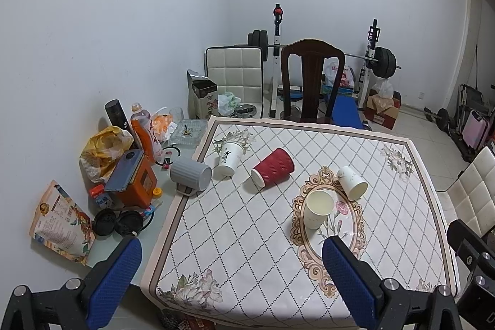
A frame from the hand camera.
Query: Should I tell a person facing the camera to turn to their right from the white paper cup at column 319, row 203 to find the white printed cup at column 231, row 153?
Result: Yes
Query: Sorting the white printed cup at column 231, row 153 and the white paper cup at column 319, row 203 by pixel x in ascending order, which comes first, the white printed cup at column 231, row 153 or the white paper cup at column 319, row 203?
Result: The white printed cup
Query: To help someone find the red ribbed cup at column 275, row 167, should I tell them to look left of the grey mug at column 191, row 176 in the image?
Result: No
